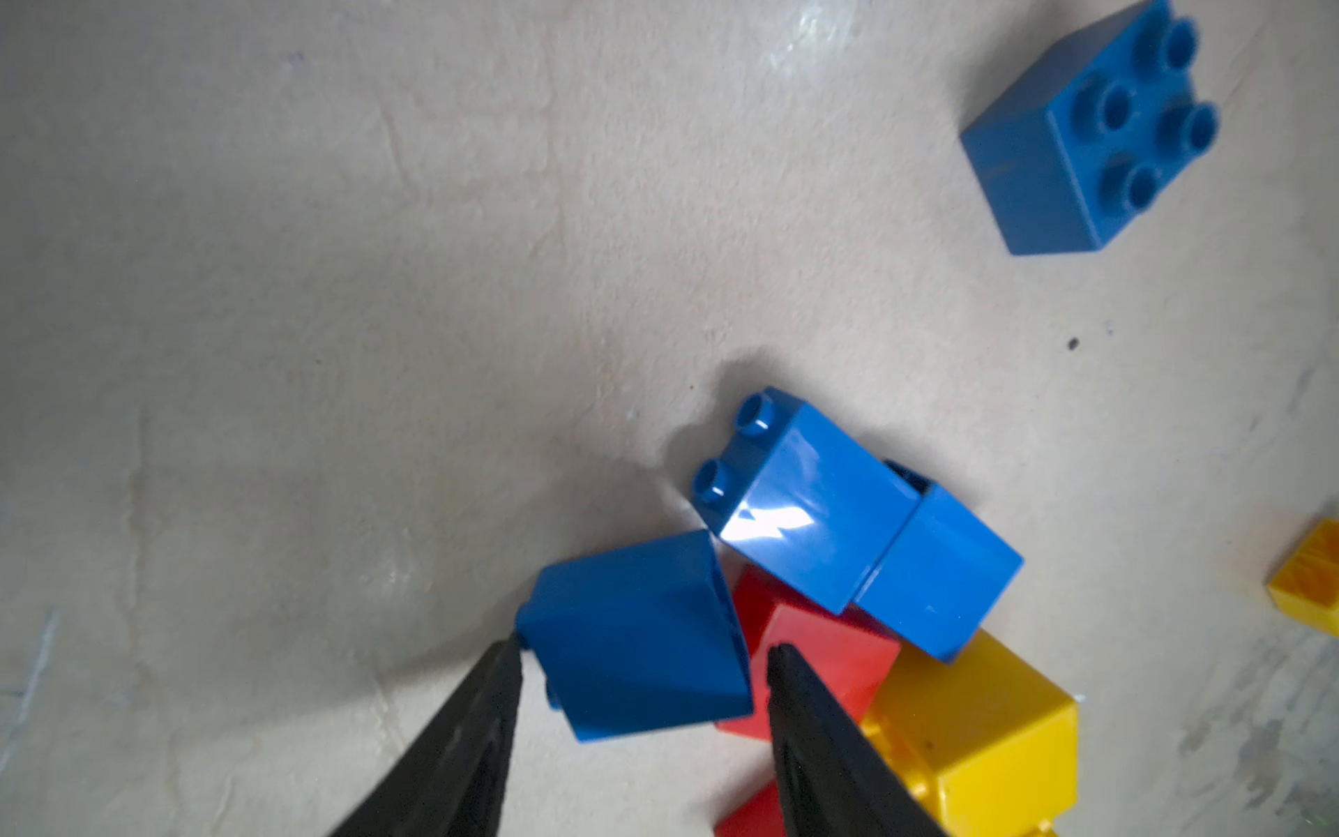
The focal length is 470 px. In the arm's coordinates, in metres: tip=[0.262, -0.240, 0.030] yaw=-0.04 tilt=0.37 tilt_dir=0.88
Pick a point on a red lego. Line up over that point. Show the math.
Red lego: at (848, 649)
Going straight down, the gripper lands at: (644, 677)
Gap right in the image: about 0.051 m
Gap up in the image: about -0.006 m, after correcting for the viewing angle (in raw pixels, the point is above the landing spot)
Image right, in the arm's axes = (cos(yaw), sin(yaw)) = (cos(-0.04), sin(-0.04)) = (0.999, -0.040)
Image up, in the arm's axes = (-sin(yaw), cos(yaw)) = (0.040, 0.999)
Move = gap right * image right + gap up * image up = 0.051 * (0.999, -0.040) + (-0.006) * (0.040, 0.999) = (0.051, -0.008) m
Goal = tip + move = (0.262, -0.240) + (0.051, -0.008) = (0.313, -0.248) m
Distance to move = sqrt(0.051^2 + (-0.008)^2) = 0.052 m
Already lined up (within 0.02 m)? 0.052 >= 0.02, so no
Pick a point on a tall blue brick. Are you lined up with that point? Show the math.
Tall blue brick: at (1099, 126)
Going straight down, the gripper lands at: (644, 677)
Gap right in the image: about 0.088 m
Gap up in the image: about 0.101 m
Image right, in the arm's axes = (cos(yaw), sin(yaw)) = (cos(-0.04), sin(-0.04)) = (0.999, -0.040)
Image up, in the arm's axes = (-sin(yaw), cos(yaw)) = (0.040, 0.999)
Move = gap right * image right + gap up * image up = 0.088 * (0.999, -0.040) + 0.101 * (0.040, 0.999) = (0.092, 0.097) m
Goal = tip + move = (0.262, -0.240) + (0.092, 0.097) = (0.354, -0.143) m
Distance to move = sqrt(0.092^2 + 0.097^2) = 0.134 m
Lined up (within 0.02 m)? 0.134 >= 0.02, so no
